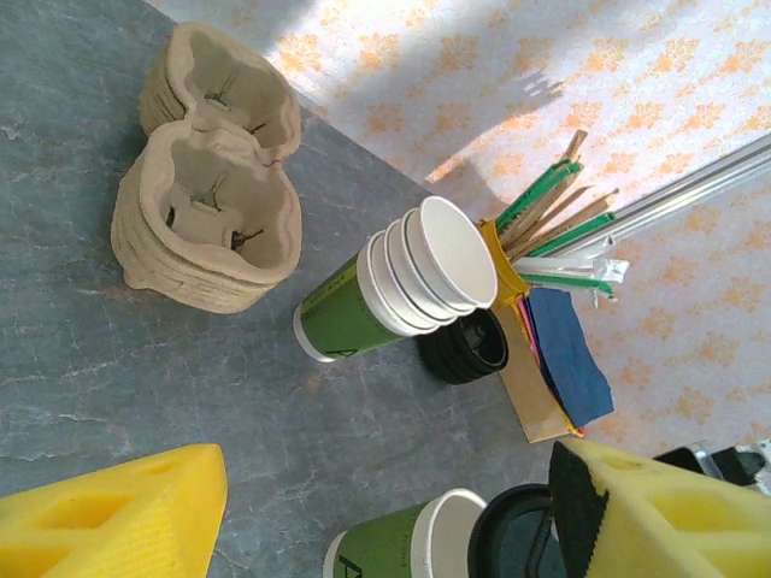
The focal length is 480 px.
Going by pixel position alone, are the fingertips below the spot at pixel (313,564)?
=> no
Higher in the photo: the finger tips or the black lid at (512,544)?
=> the finger tips
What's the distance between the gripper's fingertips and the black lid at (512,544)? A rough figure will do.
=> about 9 in
